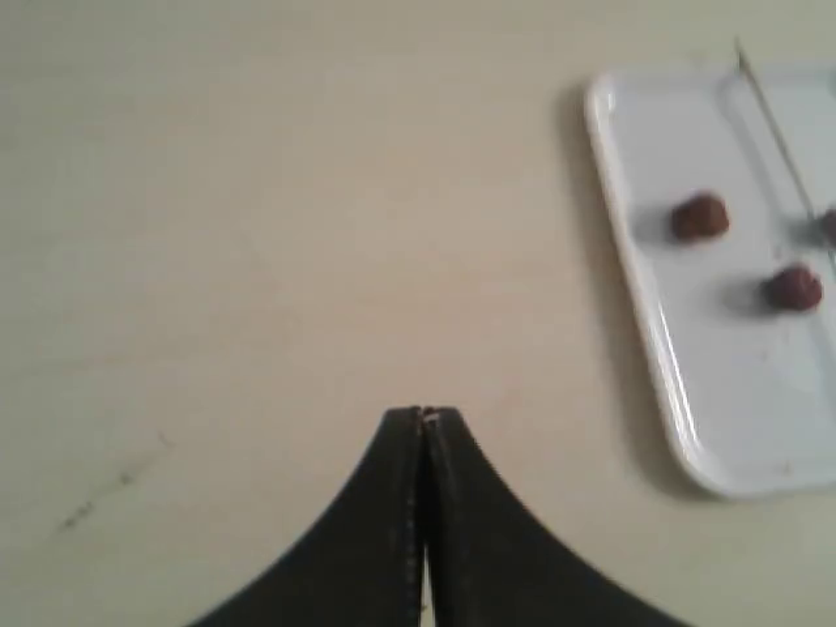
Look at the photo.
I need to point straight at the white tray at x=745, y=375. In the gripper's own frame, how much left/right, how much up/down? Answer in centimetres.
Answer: right 17.1 cm, down 9.3 cm
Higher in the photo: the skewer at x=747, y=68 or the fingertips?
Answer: the skewer at x=747, y=68
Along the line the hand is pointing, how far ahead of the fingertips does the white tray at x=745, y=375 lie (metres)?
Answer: 0.202 m
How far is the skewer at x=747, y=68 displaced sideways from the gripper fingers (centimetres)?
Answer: right 22.4 cm
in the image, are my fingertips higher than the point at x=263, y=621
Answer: yes
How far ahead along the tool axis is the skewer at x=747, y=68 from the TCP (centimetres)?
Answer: 36.4 cm
